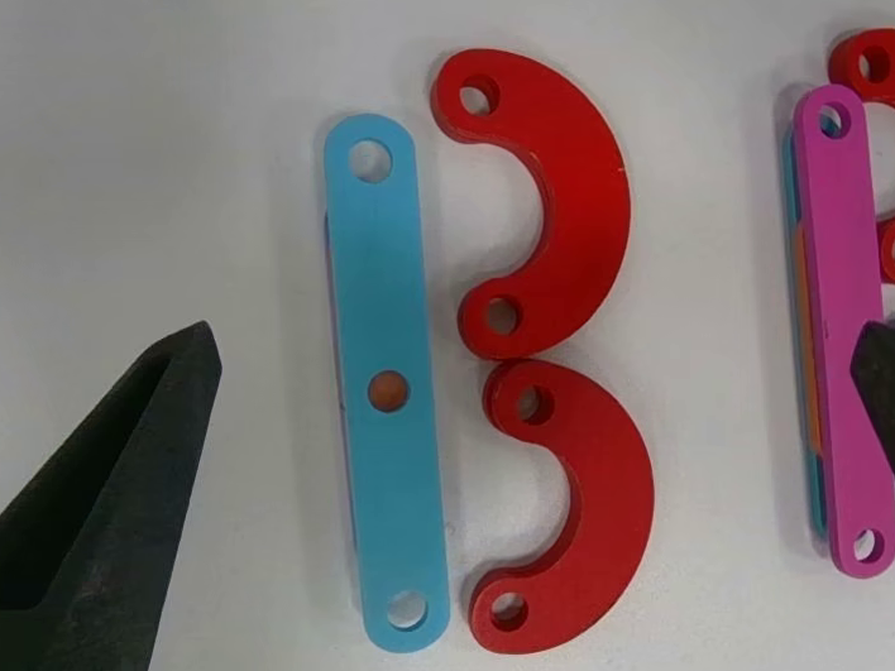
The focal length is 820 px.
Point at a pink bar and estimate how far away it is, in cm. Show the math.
Pixel: (832, 157)
Endpoints: (828, 85), (864, 576)
Size in the image = sqrt((864 - 828)**2 + (576 - 85)**2) = 492 px
Real size ~ 13.0 cm
Depth = focal length * real size / size in the image = 820 * 13.0 / 492 = 21.7 cm
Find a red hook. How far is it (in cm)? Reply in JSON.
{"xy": [540, 119], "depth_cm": 19.2}
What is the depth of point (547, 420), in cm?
19.7
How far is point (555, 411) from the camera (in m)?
0.20
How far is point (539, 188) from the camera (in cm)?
19.9
